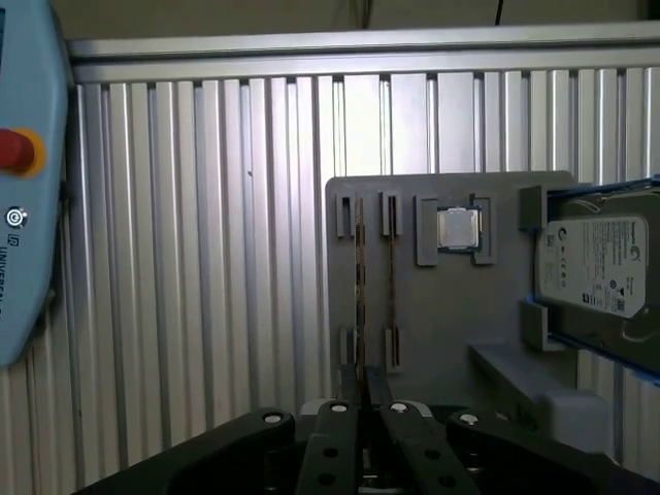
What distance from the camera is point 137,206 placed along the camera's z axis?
34.5 cm

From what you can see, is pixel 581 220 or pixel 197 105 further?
pixel 197 105

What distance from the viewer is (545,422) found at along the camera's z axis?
0.21 meters

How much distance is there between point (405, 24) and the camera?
1.129ft

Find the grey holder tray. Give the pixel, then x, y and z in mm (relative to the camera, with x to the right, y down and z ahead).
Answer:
(495,310), at (138, 50, 339)

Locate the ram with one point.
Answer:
(360, 299)

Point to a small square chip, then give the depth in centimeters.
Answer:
(456, 230), 32.8 centimeters

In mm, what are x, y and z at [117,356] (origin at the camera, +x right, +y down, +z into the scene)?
(-187, 92, 354)

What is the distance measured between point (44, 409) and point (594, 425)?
418mm

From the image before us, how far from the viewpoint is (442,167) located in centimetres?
33.9

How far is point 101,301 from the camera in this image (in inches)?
13.75

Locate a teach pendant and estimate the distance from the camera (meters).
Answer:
[27, 186], 0.307 meters

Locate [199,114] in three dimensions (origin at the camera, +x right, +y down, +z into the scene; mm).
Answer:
(-111, -116, 345)

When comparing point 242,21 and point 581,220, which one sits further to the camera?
point 242,21

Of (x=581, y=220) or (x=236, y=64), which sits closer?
(x=581, y=220)

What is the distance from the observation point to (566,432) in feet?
0.68

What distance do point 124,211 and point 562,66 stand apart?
388 mm

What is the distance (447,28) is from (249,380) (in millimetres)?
341

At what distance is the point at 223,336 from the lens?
0.35 meters

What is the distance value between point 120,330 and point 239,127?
204 millimetres

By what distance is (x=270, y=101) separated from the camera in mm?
340
